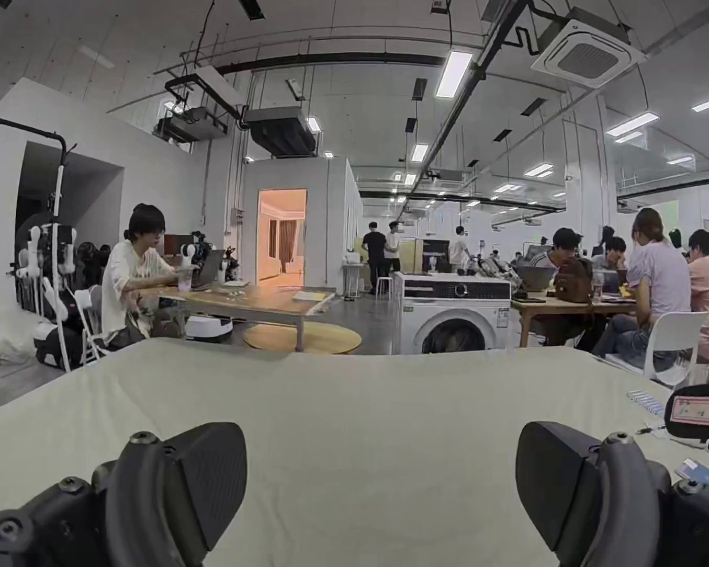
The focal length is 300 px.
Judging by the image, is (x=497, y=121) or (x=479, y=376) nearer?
(x=479, y=376)

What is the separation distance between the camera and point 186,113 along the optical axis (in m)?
4.344

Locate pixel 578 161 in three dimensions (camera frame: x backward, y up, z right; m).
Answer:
(-5.056, 2.793, 4.979)

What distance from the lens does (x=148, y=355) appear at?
37.06 inches

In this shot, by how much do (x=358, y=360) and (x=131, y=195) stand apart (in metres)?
4.876

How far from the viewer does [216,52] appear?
161.33 inches

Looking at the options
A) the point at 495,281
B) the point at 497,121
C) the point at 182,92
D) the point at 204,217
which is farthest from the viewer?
the point at 497,121

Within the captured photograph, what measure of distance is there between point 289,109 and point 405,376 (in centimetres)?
521.5

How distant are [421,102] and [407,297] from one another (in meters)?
7.371

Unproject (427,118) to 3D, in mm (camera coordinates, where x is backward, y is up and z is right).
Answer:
(-7536, 4747, 2008)

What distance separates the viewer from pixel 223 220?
567.9cm

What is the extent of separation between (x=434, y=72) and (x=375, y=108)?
2128 millimetres

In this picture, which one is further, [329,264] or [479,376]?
[329,264]

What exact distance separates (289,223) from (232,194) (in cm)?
142.5

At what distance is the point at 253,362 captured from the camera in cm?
101.6

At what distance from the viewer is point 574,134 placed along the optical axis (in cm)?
502.7

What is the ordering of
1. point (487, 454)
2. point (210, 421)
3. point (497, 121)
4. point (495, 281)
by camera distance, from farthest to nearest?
point (497, 121) → point (495, 281) → point (210, 421) → point (487, 454)

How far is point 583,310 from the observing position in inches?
52.25

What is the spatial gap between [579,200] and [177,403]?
7.404m

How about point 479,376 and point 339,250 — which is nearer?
point 479,376

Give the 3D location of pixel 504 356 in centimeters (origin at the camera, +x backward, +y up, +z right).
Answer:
(-107.0, -29.6, 59.8)

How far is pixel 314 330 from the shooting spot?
82.10 inches

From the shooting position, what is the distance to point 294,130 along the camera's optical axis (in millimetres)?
5001
